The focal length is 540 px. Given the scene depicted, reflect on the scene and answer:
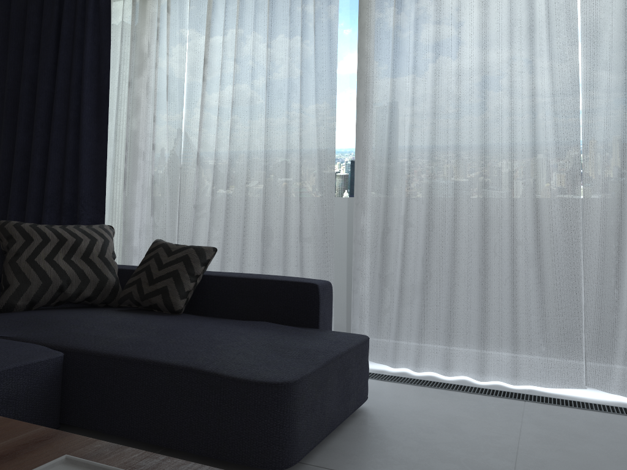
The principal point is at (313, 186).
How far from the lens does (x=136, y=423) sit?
5.82 ft

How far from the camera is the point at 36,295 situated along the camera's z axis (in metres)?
2.56

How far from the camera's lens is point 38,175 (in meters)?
4.02

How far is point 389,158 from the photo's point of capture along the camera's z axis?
2.94m

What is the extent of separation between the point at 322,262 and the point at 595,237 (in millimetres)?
1431

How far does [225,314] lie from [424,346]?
105cm

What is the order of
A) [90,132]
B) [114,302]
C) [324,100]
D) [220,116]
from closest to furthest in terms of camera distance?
[114,302], [324,100], [220,116], [90,132]

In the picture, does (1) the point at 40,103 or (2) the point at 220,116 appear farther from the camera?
(1) the point at 40,103

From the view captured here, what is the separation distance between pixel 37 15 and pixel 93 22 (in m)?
0.59

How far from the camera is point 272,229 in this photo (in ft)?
10.9

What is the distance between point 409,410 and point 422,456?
1.49 ft

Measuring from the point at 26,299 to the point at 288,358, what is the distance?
4.67 feet

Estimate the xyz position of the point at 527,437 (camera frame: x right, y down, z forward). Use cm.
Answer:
(79, 93, 200)

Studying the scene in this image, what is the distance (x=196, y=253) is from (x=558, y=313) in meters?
1.78

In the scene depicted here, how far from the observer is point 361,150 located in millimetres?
3201

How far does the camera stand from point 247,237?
133 inches

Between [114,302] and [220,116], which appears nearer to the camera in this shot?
[114,302]

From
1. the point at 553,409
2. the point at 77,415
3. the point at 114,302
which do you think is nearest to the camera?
the point at 77,415

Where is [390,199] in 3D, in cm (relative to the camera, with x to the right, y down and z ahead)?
(42, 7, 294)

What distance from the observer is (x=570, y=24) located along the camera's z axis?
8.78 feet

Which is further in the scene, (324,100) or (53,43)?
(53,43)

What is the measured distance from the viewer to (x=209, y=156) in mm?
3559

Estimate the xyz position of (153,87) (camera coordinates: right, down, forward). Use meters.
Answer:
(-1.12, -0.69, 3.79)
